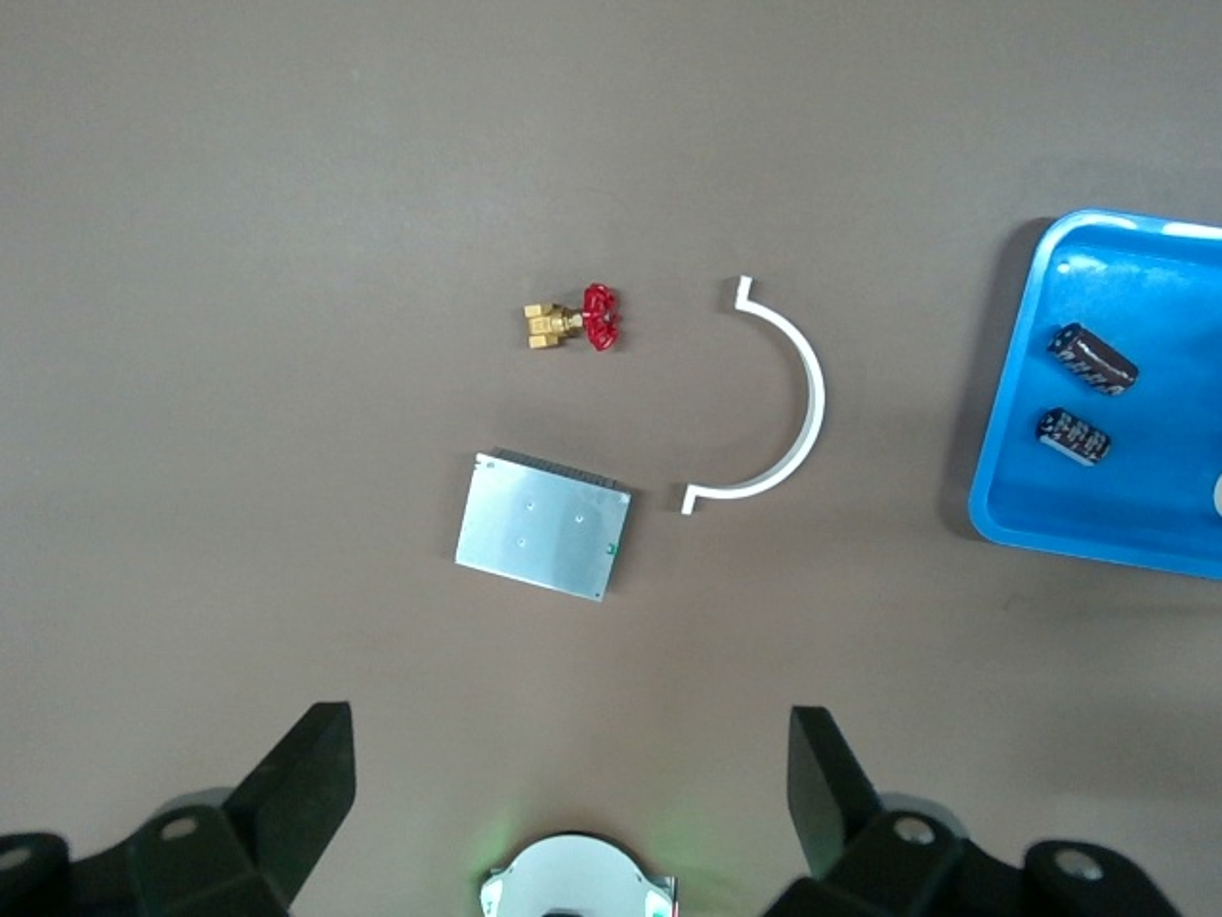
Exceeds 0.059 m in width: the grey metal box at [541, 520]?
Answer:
Yes.
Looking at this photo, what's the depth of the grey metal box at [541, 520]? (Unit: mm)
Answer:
614 mm, roughly.
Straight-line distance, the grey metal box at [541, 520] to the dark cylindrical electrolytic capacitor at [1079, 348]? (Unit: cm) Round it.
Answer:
44 cm or so.
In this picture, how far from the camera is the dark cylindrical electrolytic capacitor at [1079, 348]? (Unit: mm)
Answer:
Maybe 559 mm.
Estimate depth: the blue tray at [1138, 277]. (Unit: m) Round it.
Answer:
About 0.57 m.
